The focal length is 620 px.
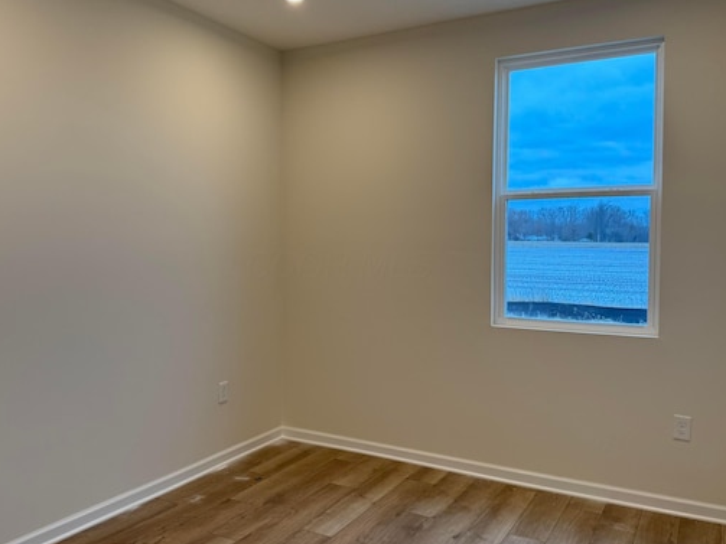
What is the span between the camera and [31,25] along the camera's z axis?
253 cm

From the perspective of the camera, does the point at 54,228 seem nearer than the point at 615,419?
Yes

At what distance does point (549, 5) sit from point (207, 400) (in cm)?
285

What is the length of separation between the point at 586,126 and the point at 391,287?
1407 millimetres

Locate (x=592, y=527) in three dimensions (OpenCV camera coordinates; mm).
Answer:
(1070, 1193, 2965)

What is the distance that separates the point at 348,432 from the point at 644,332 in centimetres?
186

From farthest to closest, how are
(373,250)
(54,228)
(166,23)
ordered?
(373,250)
(166,23)
(54,228)

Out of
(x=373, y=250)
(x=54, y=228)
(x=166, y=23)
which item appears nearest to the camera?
(x=54, y=228)

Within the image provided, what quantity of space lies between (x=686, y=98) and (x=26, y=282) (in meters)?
3.10

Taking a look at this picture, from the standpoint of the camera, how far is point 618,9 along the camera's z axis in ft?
10.2

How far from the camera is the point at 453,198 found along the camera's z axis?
141 inches

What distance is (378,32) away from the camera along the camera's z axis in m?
3.70

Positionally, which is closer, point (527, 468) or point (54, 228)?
point (54, 228)

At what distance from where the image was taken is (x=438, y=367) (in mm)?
3680

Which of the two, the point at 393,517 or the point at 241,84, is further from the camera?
the point at 241,84

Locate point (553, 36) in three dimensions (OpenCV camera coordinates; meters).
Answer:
(0.99, -1.23, 3.28)

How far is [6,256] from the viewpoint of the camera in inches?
96.9

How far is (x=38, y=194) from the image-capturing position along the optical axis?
2.58 metres

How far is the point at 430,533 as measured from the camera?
288 cm

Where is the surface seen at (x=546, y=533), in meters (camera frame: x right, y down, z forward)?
(0.84, 1.20, 2.90)

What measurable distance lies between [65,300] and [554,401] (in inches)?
98.3

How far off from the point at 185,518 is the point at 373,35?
288 cm

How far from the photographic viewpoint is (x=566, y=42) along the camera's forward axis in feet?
10.7
